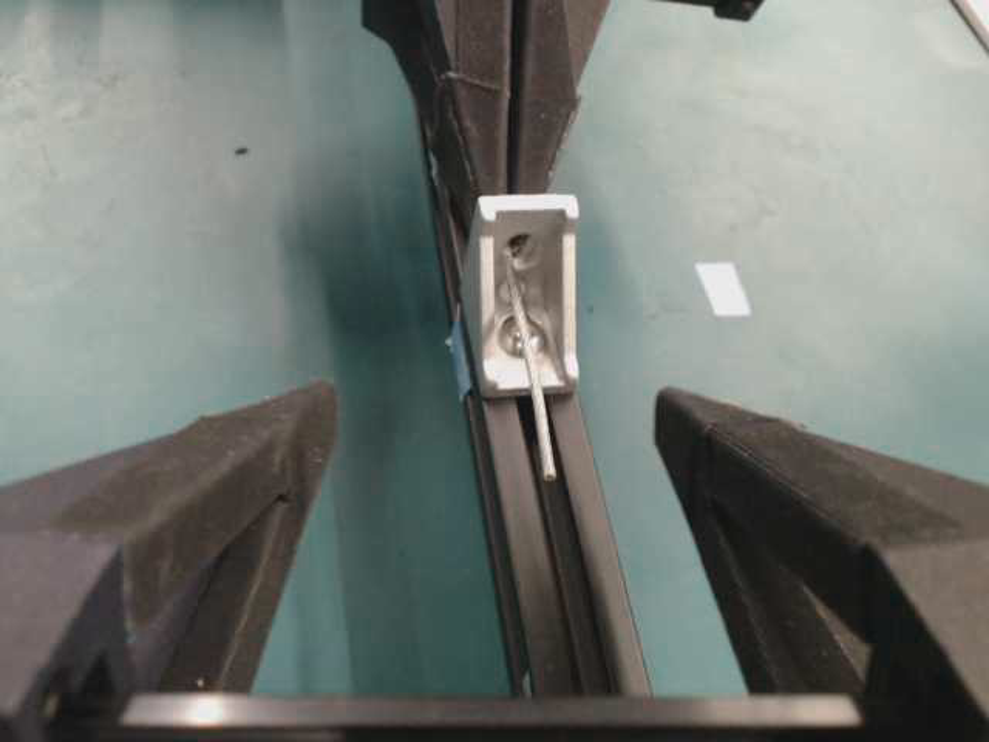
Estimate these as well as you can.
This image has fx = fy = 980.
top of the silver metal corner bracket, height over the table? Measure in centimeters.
6.2 cm
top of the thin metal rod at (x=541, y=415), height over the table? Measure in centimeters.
4.4 cm
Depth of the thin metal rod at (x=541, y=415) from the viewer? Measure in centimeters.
17.7 cm
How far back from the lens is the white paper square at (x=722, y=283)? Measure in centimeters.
26.2 cm
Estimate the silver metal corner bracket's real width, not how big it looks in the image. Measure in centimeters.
2.2 cm
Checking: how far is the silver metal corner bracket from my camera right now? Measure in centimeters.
18.9 cm
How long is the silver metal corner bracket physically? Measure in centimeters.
3.7 cm
